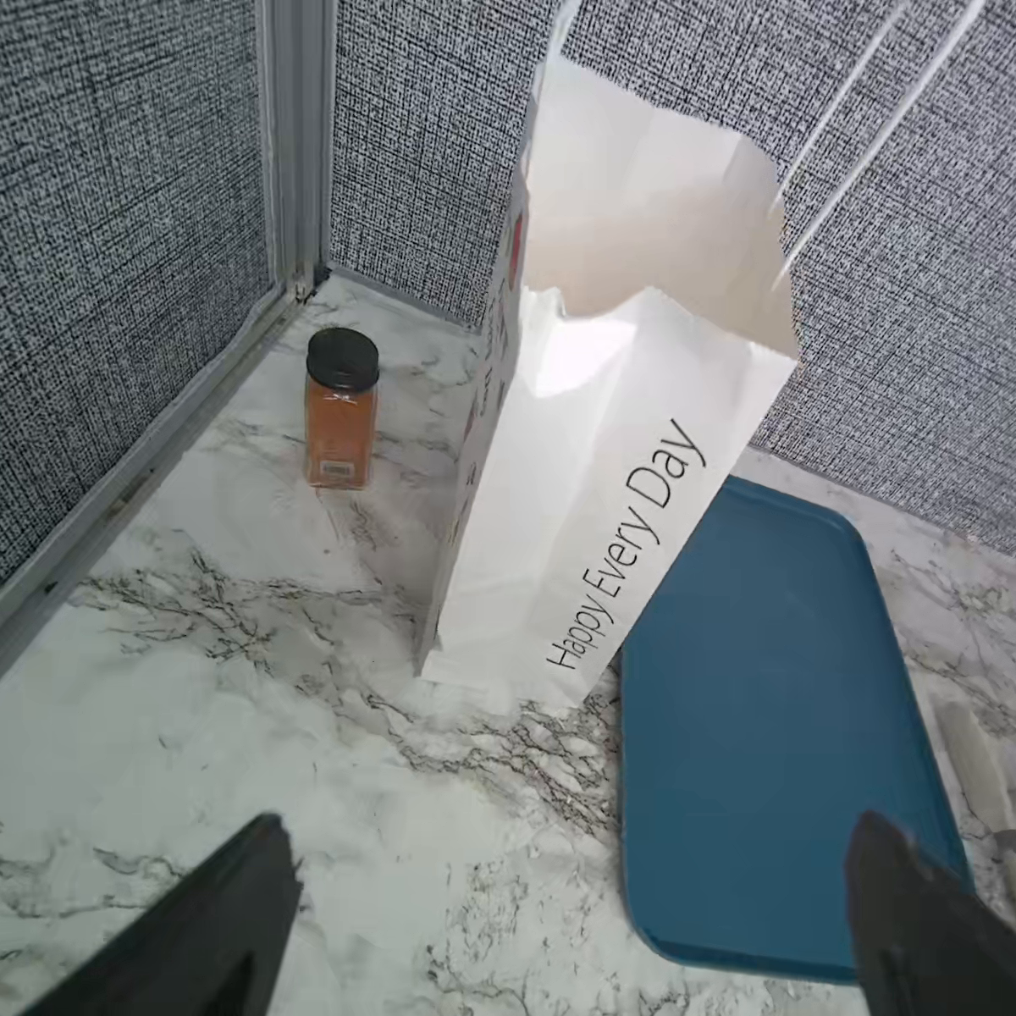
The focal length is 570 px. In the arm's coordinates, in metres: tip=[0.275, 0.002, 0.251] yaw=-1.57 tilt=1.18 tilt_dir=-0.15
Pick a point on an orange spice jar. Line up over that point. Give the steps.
Orange spice jar: at (340, 423)
Where the gripper would land: (384, 951)
Gap right in the picture ≈ -0.081 m
Gap up in the picture ≈ 0.256 m
Picture right, in the arm's axes = (cos(yaw), sin(yaw)) = (cos(-1.57), sin(-1.57)) = (0.001, -1.000)
Picture up, in the arm's axes = (-sin(yaw), cos(yaw)) = (1.000, 0.001)
Move = gap right × picture right + gap up × picture up = -0.081 × (0.001, -1.000) + 0.256 × (1.000, 0.001) = (0.256, 0.081) m
Target = tip + move = (0.275, 0.002) + (0.256, 0.081) = (0.531, 0.083) m
Distance to move = √(0.256² + 0.081²) = 0.269 m
Lined up before moving (within 0.02 m)? 0.269 ≥ 0.02, so no
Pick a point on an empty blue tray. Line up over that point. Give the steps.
Empty blue tray: at (766, 704)
Where the gripper would land: (384, 951)
Gap right in the picture ≈ 0.253 m
Gap up in the picture ≈ 0.144 m
Picture right, in the arm's axes = (cos(yaw), sin(yaw)) = (cos(-1.57), sin(-1.57)) = (0.001, -1.000)
Picture up, in the arm's axes = (-sin(yaw), cos(yaw)) = (1.000, 0.001)
Move = gap right × picture right + gap up × picture up = 0.253 × (0.001, -1.000) + 0.144 × (1.000, 0.001) = (0.144, -0.253) m
Target = tip + move = (0.275, 0.002) + (0.144, -0.253) = (0.419, -0.251) m
Distance to move = √(0.144² + (-0.253)²) = 0.291 m
Lined up before moving (within 0.02 m)? 0.291 ≥ 0.02, so no
